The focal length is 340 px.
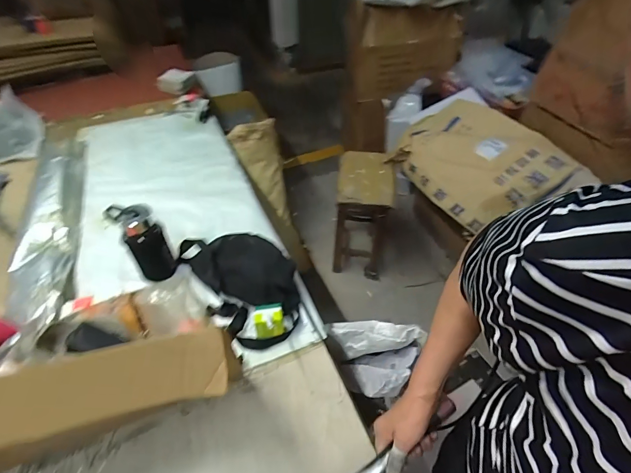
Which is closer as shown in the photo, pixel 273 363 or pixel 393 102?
pixel 273 363

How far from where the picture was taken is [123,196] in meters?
1.007

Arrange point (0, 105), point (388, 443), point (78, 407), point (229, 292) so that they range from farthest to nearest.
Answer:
point (0, 105)
point (229, 292)
point (388, 443)
point (78, 407)

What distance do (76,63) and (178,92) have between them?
52.2 cm

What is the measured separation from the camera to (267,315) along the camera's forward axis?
638mm

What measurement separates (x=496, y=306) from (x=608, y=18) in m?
1.420

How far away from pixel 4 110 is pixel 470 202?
1.780 meters

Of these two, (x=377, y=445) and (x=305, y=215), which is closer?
(x=377, y=445)

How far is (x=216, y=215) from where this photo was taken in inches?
36.96

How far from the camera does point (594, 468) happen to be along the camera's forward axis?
7.33 inches

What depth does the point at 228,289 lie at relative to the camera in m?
0.734

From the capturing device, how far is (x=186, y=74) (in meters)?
1.504

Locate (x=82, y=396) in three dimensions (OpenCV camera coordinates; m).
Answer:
(-0.269, 0.185, 0.395)

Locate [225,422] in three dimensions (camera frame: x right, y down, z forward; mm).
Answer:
(-153, 319, 585)

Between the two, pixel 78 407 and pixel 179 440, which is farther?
pixel 179 440

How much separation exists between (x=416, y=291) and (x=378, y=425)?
1.328 meters

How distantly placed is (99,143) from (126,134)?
0.330 feet

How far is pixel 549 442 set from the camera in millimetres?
220

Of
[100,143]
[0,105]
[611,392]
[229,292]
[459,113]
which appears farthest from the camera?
[459,113]

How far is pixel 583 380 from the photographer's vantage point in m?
0.203

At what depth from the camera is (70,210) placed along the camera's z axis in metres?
0.881

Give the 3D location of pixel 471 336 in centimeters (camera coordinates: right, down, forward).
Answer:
(20.3, 13.0, 44.4)

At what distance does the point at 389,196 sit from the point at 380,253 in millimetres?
521
